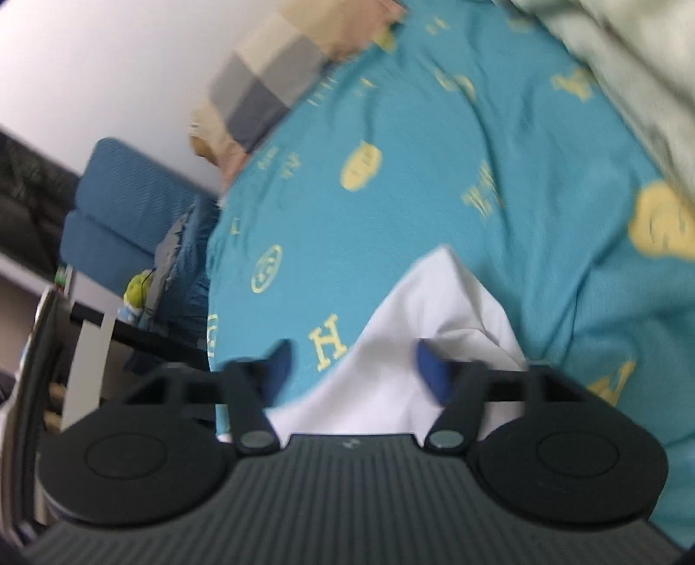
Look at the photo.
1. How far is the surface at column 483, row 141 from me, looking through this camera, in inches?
I'd say 10.9 in.
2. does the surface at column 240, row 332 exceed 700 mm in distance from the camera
No.
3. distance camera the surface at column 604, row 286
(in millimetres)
Close to 148 mm.
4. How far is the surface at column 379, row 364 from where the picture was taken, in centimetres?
Maybe 18.4 cm.
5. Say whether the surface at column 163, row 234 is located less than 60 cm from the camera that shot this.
No.
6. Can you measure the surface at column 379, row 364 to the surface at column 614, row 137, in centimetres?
It comes to 26.4 cm.
